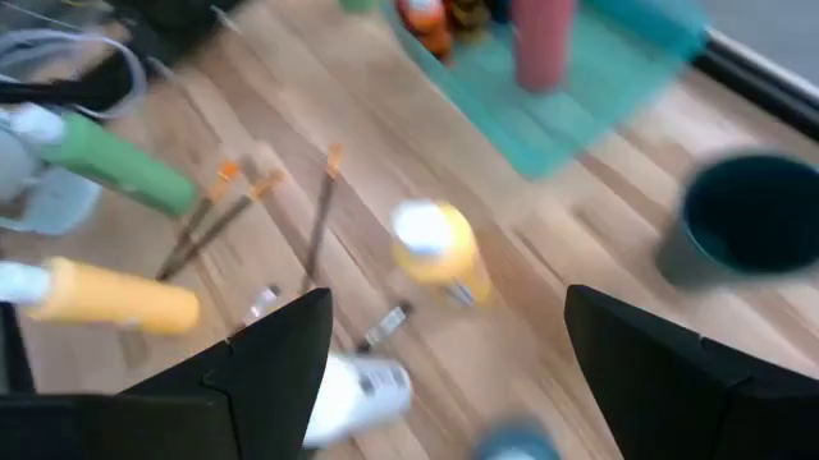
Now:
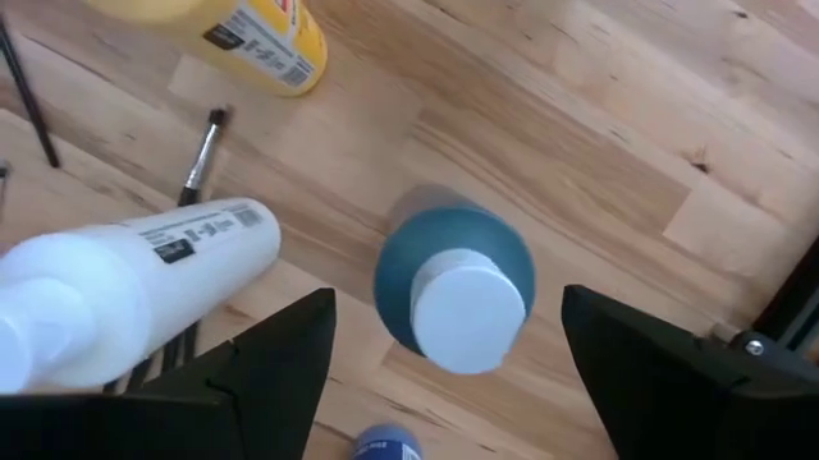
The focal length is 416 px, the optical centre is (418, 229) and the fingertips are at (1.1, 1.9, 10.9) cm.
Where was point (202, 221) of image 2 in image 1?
[379, 373]
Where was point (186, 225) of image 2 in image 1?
[374, 372]
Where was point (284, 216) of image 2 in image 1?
[419, 391]
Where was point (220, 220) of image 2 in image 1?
[386, 376]
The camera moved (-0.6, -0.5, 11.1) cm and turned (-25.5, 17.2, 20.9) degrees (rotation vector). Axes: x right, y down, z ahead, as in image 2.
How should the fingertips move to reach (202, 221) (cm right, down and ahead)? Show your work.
Same point in image 1: (379, 373)
Lens distortion: small
Corrected for the turn = (379, 373) rotated by (25.5, -17.2, -20.9) degrees = (274, 215)
Shift in x = 274 − 202 = 72 px
Pixels from centre = 274 − 418 = -144 px
Depth = (focal length × move right − pixels from centre × move ahead) / shift = (416 × (-0.6) − (-144) × 11.1) / 72 = (-249.6 − (-1598.4)) / 72 = 1348.8 / 72 = 18.7 cm
Right of the camera = (x − centre x) × depth / focal length = (202 − 418) × 18.7 / 416 = -9.7 cm
Down from the camera = (y − centre y) × depth / focal length = (221 − 229) × 18.7 / 416 = -0.4 cm
From the fingertips = (right, down, depth) − fingertips = (-9.7, -0.4, 18.7) − (1.1, 1.9, 10.9) = (-10.8, -2.3, 7.8) cm
Is that point where the fingertips would close? no
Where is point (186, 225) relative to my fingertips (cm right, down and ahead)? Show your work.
Same point in image 1: (374, 372)
Lens distortion: small
Corrected for the turn = (374, 372) rotated by (25.5, -17.2, -20.9) degrees = (269, 217)
Shift in x = 269 − 186 = 83 px
Pixels from centre = 269 − 418 = -149 px
Depth = (focal length × move right − pixels from centre × move ahead) / shift = (416 × (-0.6) − (-149) × 11.1) / 83 = (-249.6 − (-1653.9)) / 83 = 1404.3 / 83 = 16.9 cm
Right of the camera = (x − centre x) × depth / focal length = (186 − 418) × 16.9 / 416 = -9.4 cm
Down from the camera = (y − centre y) × depth / focal length = (225 − 229) × 16.9 / 416 = -0.2 cm
From the fingertips = (right, down, depth) − fingertips = (-9.4, -0.2, 16.9) − (1.1, 1.9, 10.9) = (-10.5, -2.1, 6.0) cm
Is that point where the fingertips would close? no
